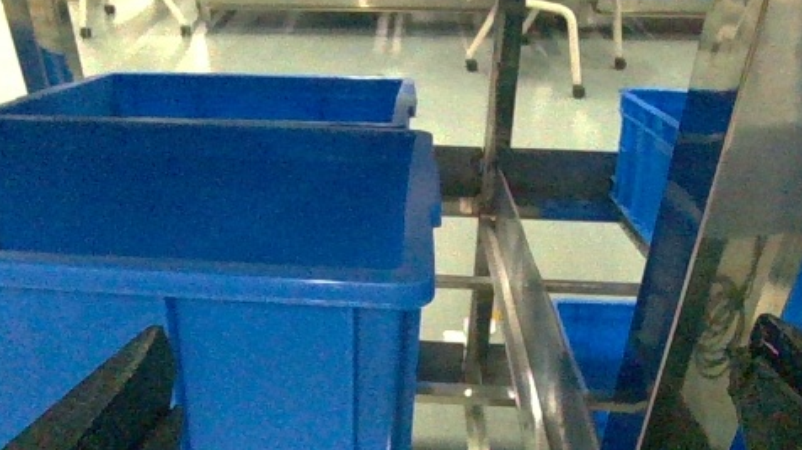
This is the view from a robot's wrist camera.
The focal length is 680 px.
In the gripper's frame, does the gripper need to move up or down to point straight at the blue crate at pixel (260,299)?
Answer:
down
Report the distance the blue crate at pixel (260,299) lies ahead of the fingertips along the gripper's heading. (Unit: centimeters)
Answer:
around 18.9 centimeters
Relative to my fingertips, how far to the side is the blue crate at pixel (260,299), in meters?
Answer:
0.077 meters to the left
